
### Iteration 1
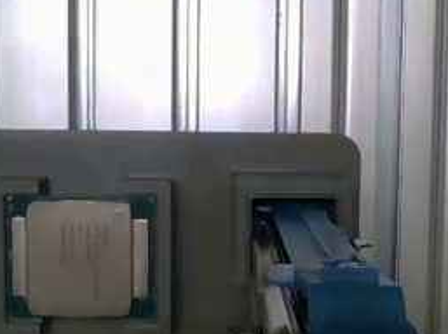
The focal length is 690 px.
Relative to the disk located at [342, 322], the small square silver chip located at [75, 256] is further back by 12.7 cm.

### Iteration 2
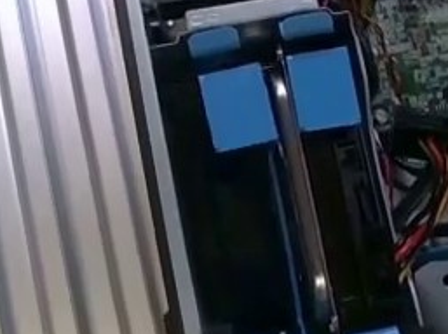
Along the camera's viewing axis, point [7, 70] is 39.7 cm out.
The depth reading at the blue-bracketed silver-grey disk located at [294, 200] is 23.1 cm.
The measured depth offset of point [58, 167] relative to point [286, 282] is 14.3 cm.

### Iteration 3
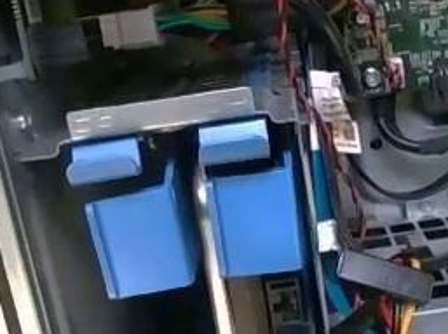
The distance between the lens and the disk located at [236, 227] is 16.9 cm.
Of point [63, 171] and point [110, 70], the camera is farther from point [110, 70].
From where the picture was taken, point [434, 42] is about 28.7 cm away.

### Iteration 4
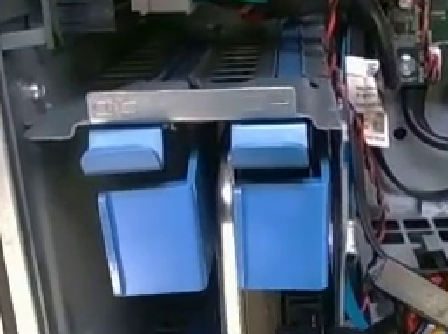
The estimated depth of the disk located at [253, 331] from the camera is 16.8 cm.
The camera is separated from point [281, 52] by 18.7 cm.
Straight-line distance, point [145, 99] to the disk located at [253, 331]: 6.3 cm.
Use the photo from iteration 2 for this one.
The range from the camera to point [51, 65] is 39.7 cm.
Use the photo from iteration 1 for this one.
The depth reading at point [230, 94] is 26.7 cm.
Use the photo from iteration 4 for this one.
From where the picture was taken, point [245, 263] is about 15.7 cm away.
